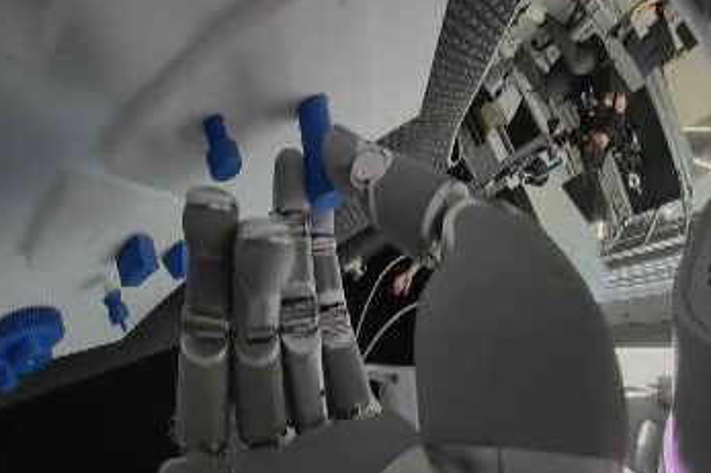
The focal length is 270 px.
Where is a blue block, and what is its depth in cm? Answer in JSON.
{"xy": [136, 261], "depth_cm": 11.2}
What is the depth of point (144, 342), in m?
0.32
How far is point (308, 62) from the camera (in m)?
0.11
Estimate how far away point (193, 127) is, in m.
0.09
